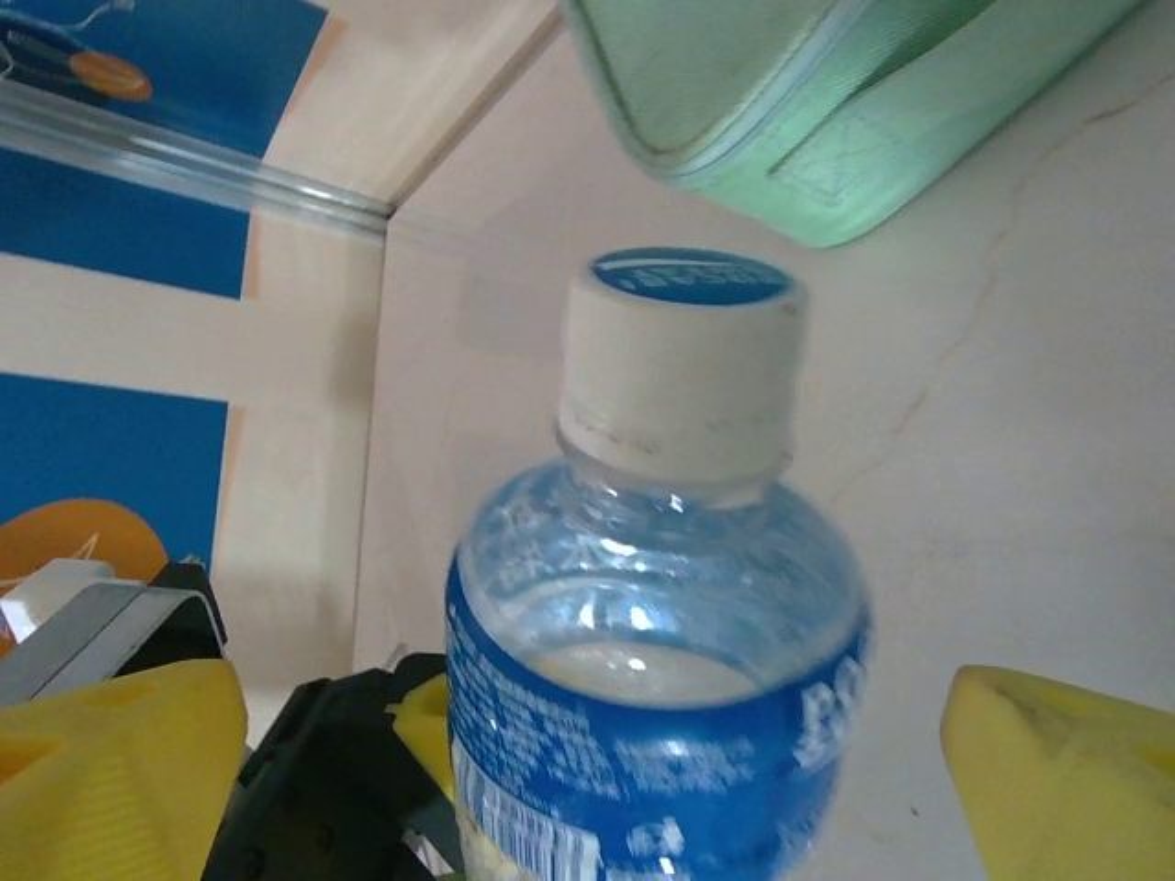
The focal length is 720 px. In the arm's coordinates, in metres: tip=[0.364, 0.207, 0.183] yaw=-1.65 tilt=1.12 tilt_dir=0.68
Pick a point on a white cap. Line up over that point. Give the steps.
White cap: at (683, 368)
Going straight down, the gripper lands at: (594, 698)
Error right in the picture ≈ 0.024 m
Error up in the picture ≈ 0.037 m
Picture right, in the arm's axes = (cos(yaw), sin(yaw)) = (cos(-1.65), sin(-1.65)) = (-0.079, -0.997)
Picture up, in the arm's axes = (-sin(yaw), cos(yaw)) = (0.997, -0.079)
Move = error right × picture right + error up × picture up = 0.024 × (-0.079, -0.997) + 0.037 × (0.997, -0.079) = (0.035, -0.027) m
New position = tip + move = (0.364, 0.207) + (0.035, -0.027) = (0.399, 0.180) m
Distance to move = √(0.035² + (-0.027)²) = 0.044 m
Lined up before the move (within 0.02 m)? 0.044 ≥ 0.02, so no
